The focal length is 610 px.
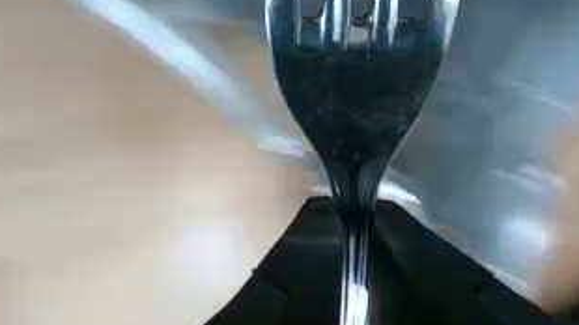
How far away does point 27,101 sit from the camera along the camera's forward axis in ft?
0.516

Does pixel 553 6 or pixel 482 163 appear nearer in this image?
pixel 553 6

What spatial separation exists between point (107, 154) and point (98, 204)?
1.8 centimetres

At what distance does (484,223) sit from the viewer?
11.03 inches

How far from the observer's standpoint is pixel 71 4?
14.7 cm

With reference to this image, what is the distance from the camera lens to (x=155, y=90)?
17.1 centimetres

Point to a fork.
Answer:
[365,58]

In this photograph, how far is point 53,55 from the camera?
15.2 cm

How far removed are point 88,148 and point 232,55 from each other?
1.94 inches

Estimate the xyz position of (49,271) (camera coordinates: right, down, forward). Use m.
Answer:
(-0.076, 0.034, 0.192)

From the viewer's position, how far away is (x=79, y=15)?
0.149 meters

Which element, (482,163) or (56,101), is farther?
(482,163)

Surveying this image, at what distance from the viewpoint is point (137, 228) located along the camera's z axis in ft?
0.648

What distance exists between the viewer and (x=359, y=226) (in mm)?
93

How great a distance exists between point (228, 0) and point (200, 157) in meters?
0.053

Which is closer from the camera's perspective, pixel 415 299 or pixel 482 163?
pixel 415 299

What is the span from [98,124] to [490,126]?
153mm

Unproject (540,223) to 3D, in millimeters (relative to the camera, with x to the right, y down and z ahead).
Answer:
(124, 30, 302)
